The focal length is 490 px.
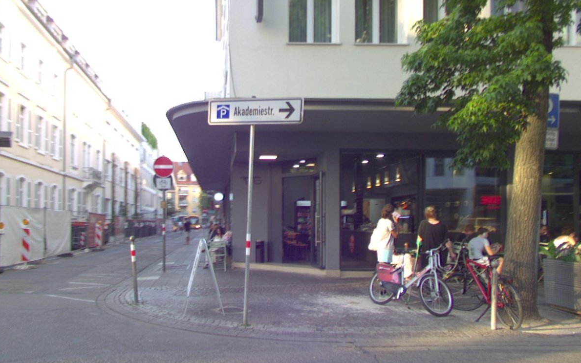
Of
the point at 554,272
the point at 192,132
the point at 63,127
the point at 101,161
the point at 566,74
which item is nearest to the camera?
the point at 566,74

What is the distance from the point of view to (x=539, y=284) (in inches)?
307

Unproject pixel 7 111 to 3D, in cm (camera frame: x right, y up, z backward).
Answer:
(-1488, 363, -2412)

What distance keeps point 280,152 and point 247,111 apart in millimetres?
5382

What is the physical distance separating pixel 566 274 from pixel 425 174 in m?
6.53

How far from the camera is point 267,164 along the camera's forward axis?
1401 cm

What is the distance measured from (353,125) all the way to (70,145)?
30.0 meters

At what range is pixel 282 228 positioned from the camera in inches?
536

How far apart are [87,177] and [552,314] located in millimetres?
38259

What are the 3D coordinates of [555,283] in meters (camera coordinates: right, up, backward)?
(4.37, -1.68, -8.78)

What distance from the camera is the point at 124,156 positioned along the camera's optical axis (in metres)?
57.5

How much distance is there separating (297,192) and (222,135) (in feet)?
28.4

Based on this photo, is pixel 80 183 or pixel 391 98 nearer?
pixel 391 98

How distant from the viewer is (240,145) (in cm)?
1174

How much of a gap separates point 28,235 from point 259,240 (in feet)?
24.5

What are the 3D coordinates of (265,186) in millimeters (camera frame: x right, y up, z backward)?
(-732, -152, -13939)

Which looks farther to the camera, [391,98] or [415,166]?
[415,166]

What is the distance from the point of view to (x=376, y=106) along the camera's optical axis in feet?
32.3

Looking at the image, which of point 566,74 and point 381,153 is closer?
point 566,74

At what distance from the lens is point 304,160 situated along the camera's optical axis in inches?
521

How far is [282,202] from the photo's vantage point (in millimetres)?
13626

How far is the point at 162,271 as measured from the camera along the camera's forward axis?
13.4 metres

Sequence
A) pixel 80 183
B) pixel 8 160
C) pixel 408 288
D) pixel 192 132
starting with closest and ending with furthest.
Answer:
1. pixel 408 288
2. pixel 192 132
3. pixel 8 160
4. pixel 80 183
